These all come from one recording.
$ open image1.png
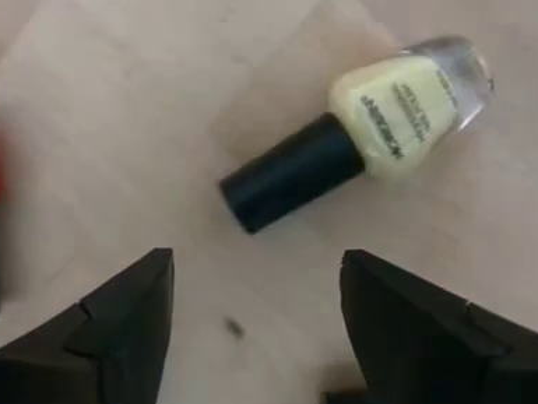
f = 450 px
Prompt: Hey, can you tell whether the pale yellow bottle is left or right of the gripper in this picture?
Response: Right.

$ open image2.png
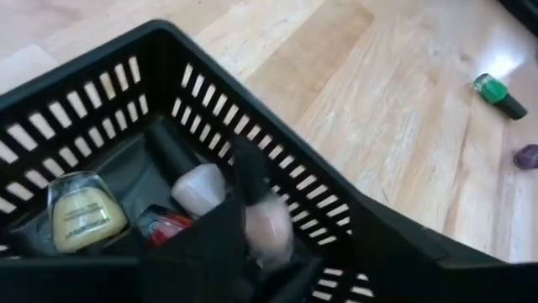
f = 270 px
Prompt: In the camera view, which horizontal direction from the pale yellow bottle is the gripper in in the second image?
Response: Right.

